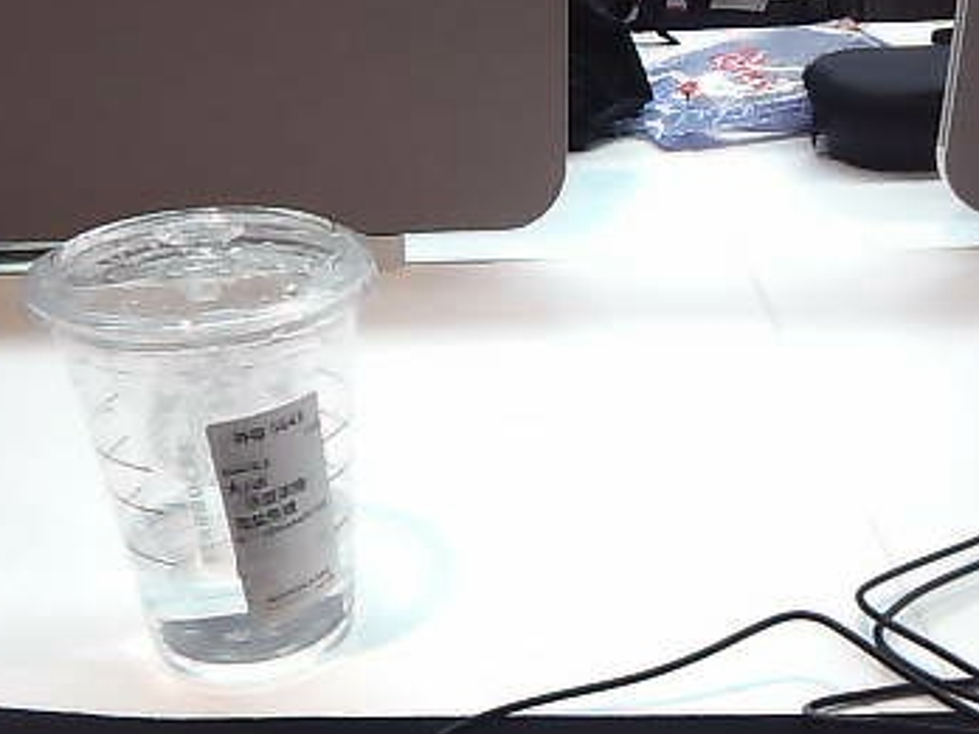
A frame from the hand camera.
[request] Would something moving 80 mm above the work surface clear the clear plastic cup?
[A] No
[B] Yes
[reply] [A] No
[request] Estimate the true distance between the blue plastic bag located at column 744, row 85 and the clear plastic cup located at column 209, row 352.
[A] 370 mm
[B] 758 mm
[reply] [B] 758 mm
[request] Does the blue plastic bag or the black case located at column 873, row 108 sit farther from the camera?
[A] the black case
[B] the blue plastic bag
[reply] [B] the blue plastic bag
